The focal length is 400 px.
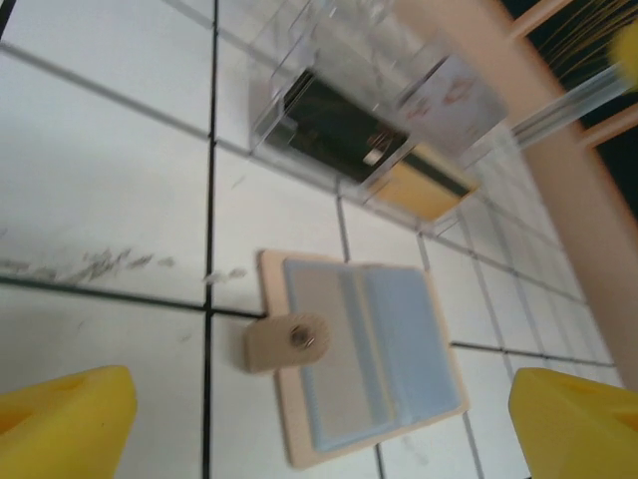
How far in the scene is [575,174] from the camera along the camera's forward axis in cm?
78.1

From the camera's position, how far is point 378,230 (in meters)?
0.301

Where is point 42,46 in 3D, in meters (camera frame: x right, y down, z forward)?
(-0.123, -0.087, 0.175)

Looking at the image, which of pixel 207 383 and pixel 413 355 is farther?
pixel 413 355

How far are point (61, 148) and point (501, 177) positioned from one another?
61.0 cm

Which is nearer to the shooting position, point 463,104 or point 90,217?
point 90,217

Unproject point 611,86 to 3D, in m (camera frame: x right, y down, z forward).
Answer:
(0.575, -0.303, 0.762)

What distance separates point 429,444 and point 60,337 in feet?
0.681

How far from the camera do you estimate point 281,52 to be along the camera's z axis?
0.314 metres

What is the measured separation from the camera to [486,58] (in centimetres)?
70.0

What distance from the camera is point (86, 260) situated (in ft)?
0.490

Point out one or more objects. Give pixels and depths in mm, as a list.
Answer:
- black block [335, 130]: 249 mm
- card holder [370, 350]: 226 mm

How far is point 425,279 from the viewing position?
1.030 ft

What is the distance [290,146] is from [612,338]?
0.694 metres

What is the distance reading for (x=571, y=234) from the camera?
29.44 inches

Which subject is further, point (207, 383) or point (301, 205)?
point (301, 205)

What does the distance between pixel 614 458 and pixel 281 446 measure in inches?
5.40

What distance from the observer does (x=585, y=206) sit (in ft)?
2.456
